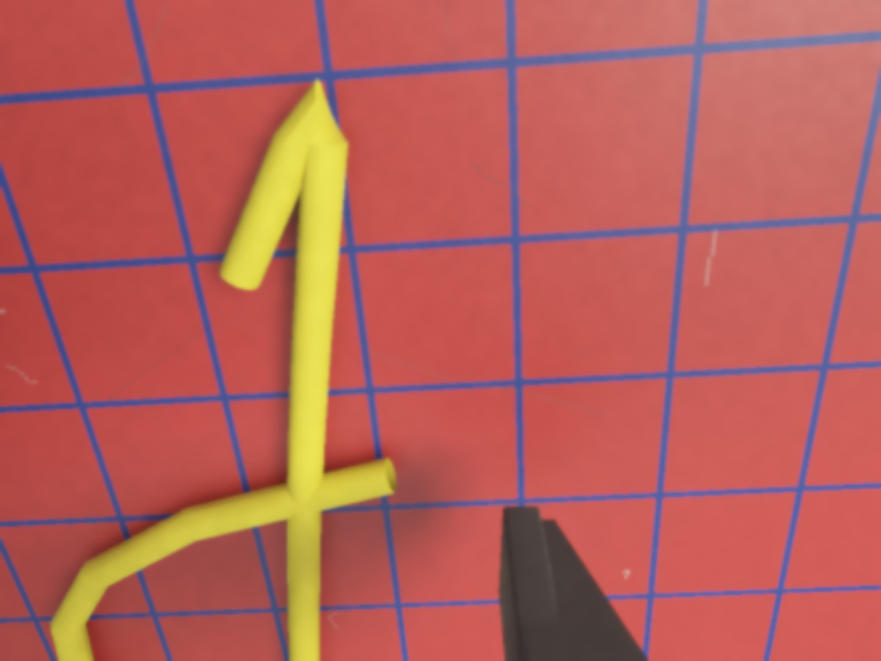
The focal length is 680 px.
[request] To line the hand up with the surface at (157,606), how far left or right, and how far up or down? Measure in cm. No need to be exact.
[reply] left by 1, then down by 3
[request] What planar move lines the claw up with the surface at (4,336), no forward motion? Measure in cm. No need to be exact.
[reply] left by 3, then up by 3
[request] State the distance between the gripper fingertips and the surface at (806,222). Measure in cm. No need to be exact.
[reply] 11
